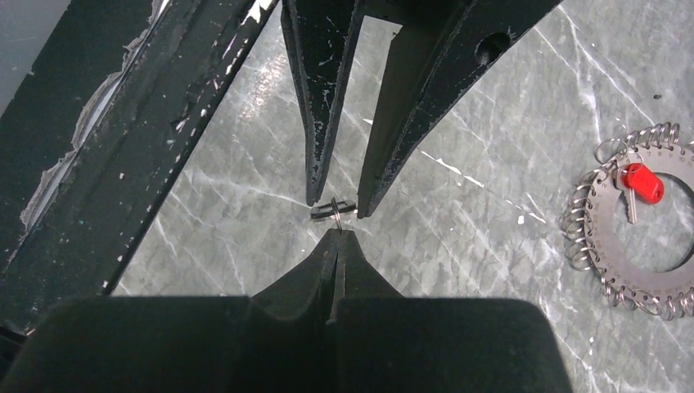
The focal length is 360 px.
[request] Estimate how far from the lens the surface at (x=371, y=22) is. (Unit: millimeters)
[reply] 280 mm
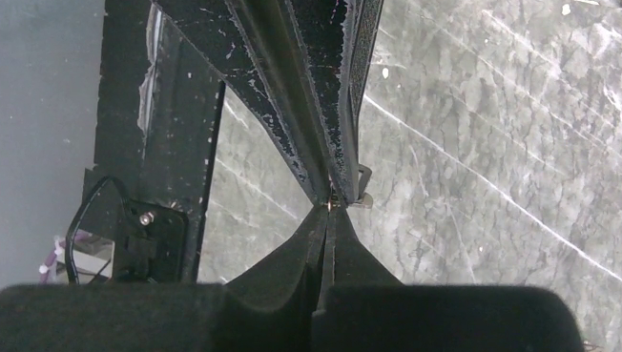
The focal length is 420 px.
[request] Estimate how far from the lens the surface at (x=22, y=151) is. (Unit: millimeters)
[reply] 433 mm
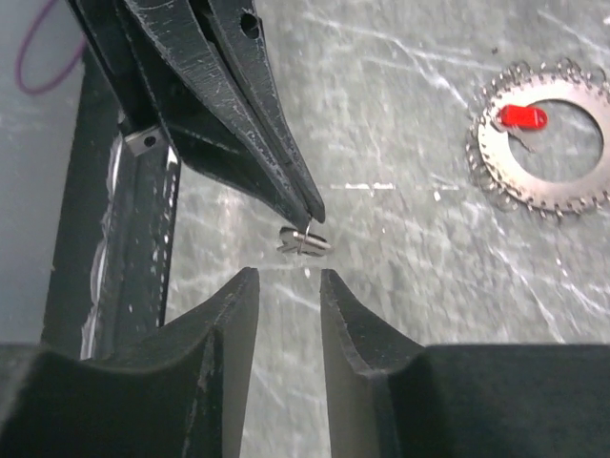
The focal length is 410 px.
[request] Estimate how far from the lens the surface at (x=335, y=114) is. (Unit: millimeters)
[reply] 422 mm
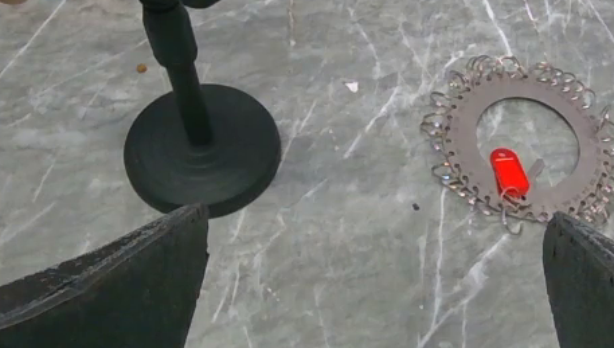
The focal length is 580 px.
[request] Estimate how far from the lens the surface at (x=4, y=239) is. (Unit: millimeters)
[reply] 418 mm
